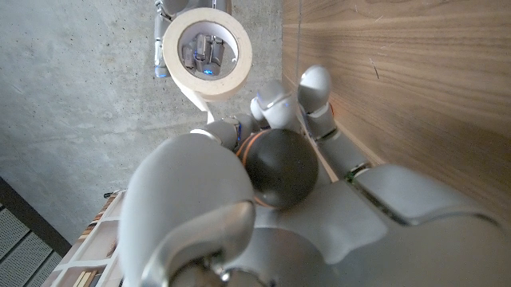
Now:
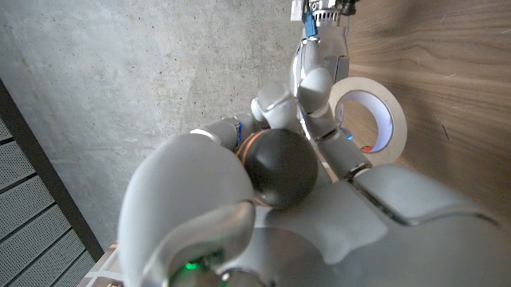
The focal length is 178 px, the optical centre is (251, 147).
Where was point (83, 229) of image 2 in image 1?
[46, 231]
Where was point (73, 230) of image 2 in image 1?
[33, 233]
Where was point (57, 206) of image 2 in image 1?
[6, 210]
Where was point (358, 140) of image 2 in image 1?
hidden
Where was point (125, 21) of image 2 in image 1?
out of view
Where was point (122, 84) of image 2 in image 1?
[62, 61]
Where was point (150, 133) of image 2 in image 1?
[107, 116]
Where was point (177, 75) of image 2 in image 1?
[128, 47]
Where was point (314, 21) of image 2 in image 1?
out of view
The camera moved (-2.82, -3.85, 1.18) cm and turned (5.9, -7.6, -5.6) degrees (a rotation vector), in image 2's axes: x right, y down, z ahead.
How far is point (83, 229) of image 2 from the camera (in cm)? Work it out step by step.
Same point in image 1: (46, 231)
Lens distortion: small, but non-square pixels can throw off triangulation
Depth ≈ 125.8 cm
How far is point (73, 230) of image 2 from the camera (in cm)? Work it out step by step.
Same point in image 1: (33, 233)
Lens distortion: small, but non-square pixels can throw off triangulation
Depth ≈ 119.9 cm
